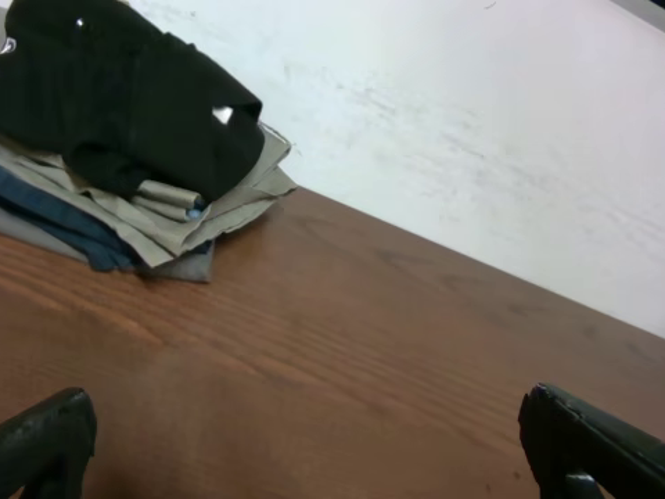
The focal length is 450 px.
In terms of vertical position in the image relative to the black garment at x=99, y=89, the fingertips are further down.
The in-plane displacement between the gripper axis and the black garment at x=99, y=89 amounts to 6 inches left and 1 inch up.
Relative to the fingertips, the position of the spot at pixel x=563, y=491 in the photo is lower.
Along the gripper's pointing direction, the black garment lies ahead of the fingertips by 11 inches.
